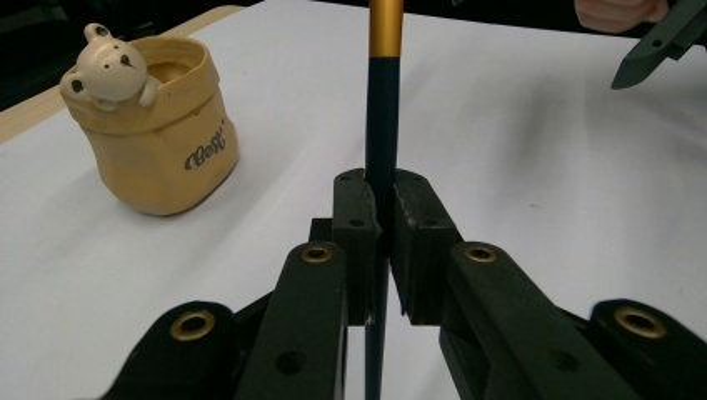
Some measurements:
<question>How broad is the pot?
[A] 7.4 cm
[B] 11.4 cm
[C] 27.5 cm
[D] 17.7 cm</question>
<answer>[A]</answer>
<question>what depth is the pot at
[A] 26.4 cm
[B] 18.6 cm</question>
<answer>[B]</answer>
